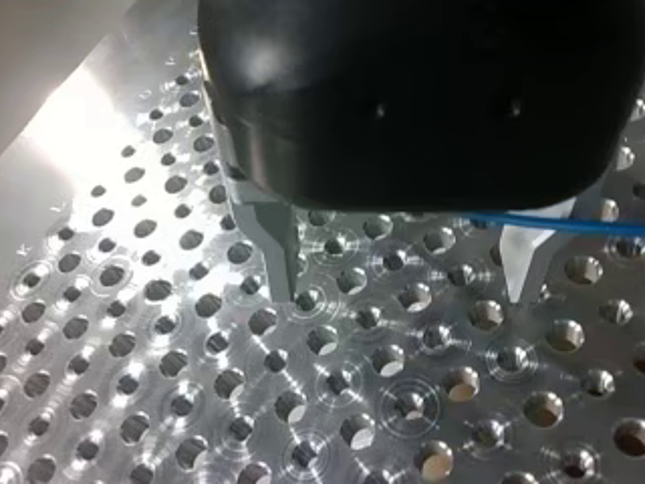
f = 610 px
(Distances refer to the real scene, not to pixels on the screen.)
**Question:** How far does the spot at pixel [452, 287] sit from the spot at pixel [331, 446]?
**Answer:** About 5.4 cm, straight-line.

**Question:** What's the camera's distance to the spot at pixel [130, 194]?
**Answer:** Close to 22.9 cm.

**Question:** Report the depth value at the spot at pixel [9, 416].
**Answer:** Estimated at 18.7 cm.

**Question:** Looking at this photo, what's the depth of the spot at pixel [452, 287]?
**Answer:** Roughly 16.8 cm from the viewpoint.

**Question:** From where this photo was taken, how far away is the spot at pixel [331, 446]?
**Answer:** The spot at pixel [331, 446] sits about 15.2 cm away.

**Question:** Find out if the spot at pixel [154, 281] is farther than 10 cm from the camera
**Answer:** Yes

